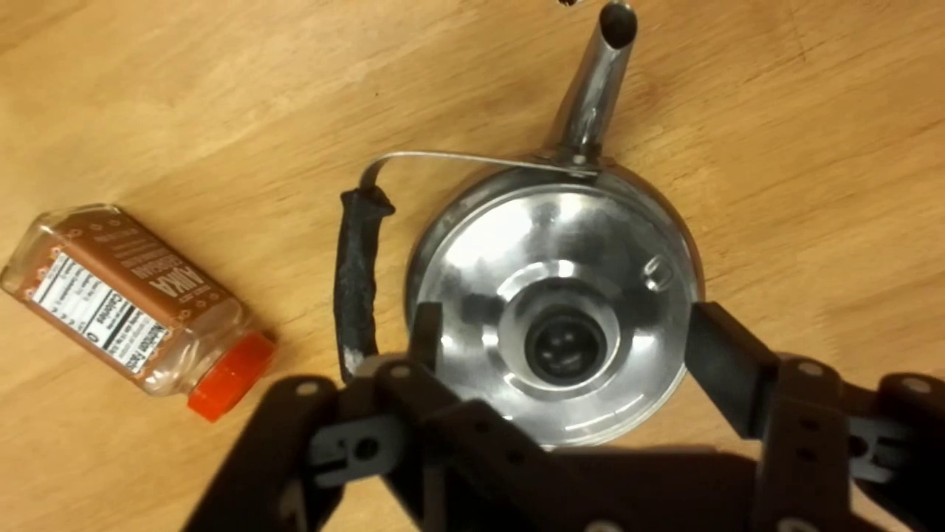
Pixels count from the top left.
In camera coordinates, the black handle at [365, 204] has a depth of 180 mm.
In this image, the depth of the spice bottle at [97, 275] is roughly 214 mm.
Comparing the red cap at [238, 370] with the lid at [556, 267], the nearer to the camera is the lid.
